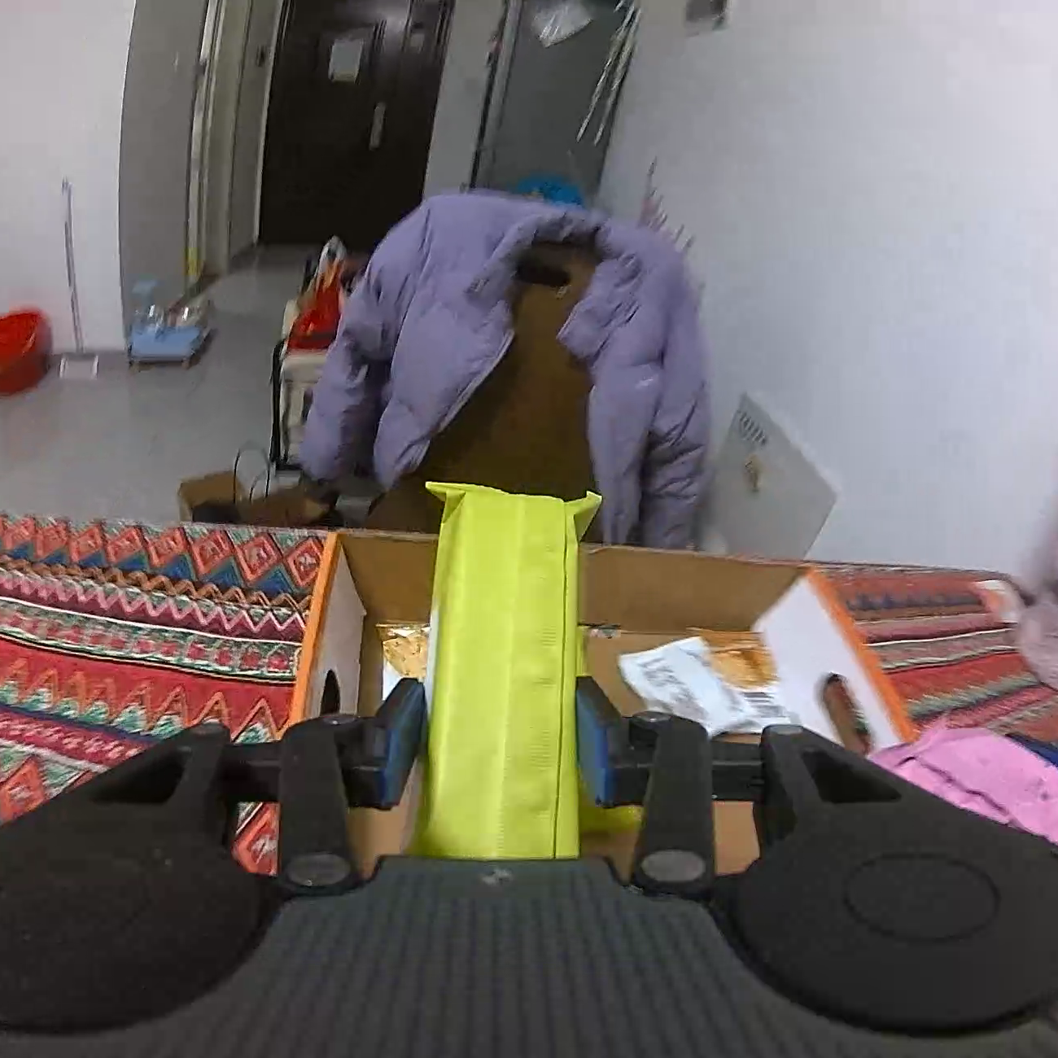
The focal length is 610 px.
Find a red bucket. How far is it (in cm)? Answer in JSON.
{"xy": [14, 351], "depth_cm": 179.0}
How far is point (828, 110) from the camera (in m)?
0.92
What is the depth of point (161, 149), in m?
1.98
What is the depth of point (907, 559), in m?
0.83
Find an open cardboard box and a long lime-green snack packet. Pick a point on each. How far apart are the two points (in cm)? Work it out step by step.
Open cardboard box: pixel (667, 574), depth ~ 38.5 cm
Long lime-green snack packet: pixel (504, 652), depth ~ 14.0 cm
Gap in the image plane ~ 10.8 cm
Depth gap = 38.5 - 14.0 = 24.5 cm
Straight-line distance = sqrt(gap in the image plane**2 + depth gap**2) = sqrt(10.8**2 + 24.5**2) = 26.8 cm
